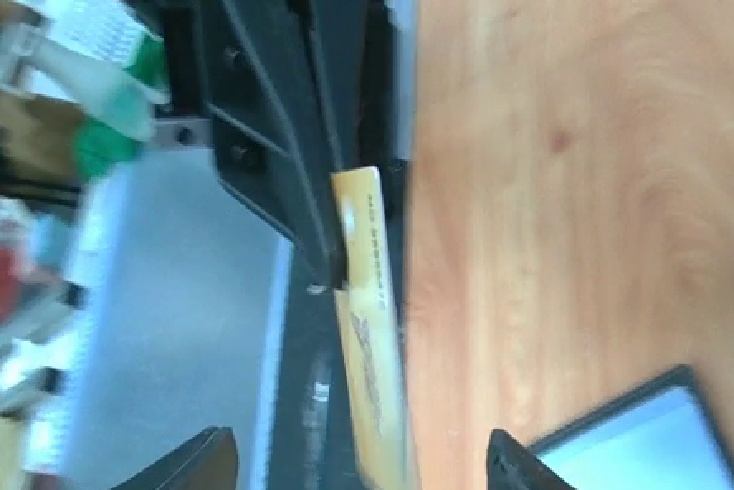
How much more must the gripper move forward for its fingers to be level with the card at x=366, y=310? A rough figure will do. Moving straight along its axis, the tool tip reaches the level of the card at x=366, y=310 after 40 mm.
The gripper needs to line up with the card at x=366, y=310; what side-to-side move does that take? A rough figure will do. Measured left/right from the fingertips, the card at x=366, y=310 sits 2 mm right.
